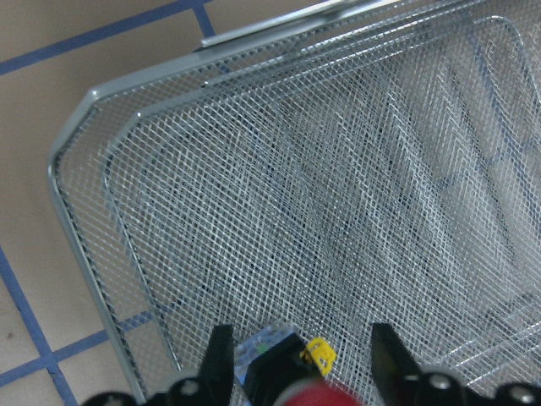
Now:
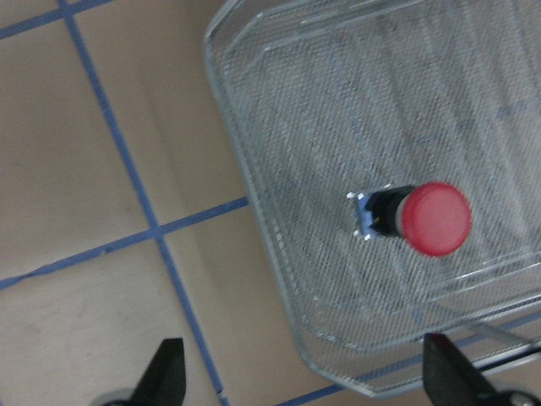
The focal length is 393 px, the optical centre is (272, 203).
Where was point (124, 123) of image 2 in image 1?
[0, 229]
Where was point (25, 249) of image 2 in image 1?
out of view
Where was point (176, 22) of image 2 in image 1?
[61, 104]
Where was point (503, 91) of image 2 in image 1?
[446, 162]
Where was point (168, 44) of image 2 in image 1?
[52, 130]
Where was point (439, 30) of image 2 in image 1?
[370, 100]
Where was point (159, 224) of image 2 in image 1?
[51, 350]
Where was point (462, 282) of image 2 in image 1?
hidden
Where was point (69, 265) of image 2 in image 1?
out of view
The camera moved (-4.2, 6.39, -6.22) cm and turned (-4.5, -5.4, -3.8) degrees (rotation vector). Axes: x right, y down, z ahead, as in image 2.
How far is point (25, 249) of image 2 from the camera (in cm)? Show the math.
In image 1: out of view, so can't triangulate
Depth ≈ 41.7 cm
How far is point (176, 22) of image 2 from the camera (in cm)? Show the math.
In image 1: (61, 104)
Lens distortion: small
Corrected for the turn = (61, 104) rotated by (4.5, 5.4, 3.8) degrees = (110, 63)
Parallax in x = 110 − 176 = -66 px
Pixels from centre = 110 − 272 = -162 px
Depth = (focal length × move right − pixels from centre × move ahead) ÷ parallax = (393 × (-4.2) − (-162) × (-6.22)) ÷ (-66) = (-1650.6 − 1007.64) ÷ (-66) = -2658.24 ÷ (-66) = 40.3 cm
